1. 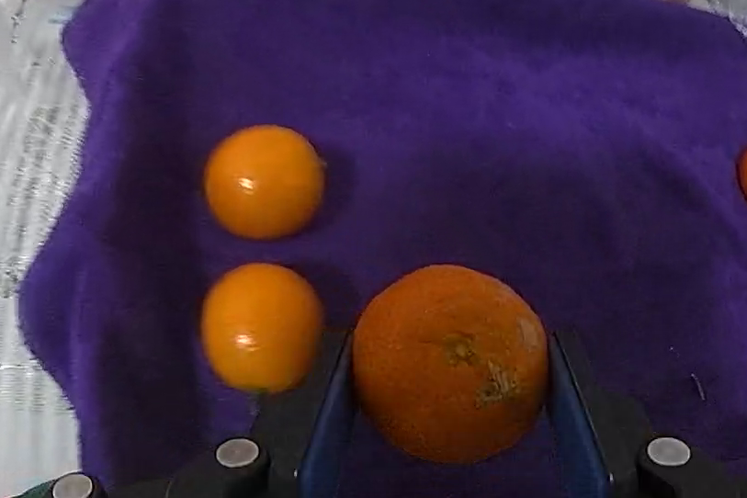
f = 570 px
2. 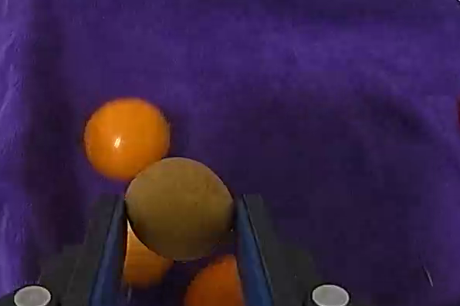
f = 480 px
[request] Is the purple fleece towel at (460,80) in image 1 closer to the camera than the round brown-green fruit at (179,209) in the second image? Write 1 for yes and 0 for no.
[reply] 0
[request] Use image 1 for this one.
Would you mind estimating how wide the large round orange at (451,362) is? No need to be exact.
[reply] 0.04 metres
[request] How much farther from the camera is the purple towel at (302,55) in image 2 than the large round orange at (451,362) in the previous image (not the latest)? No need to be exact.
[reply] 0.16 metres
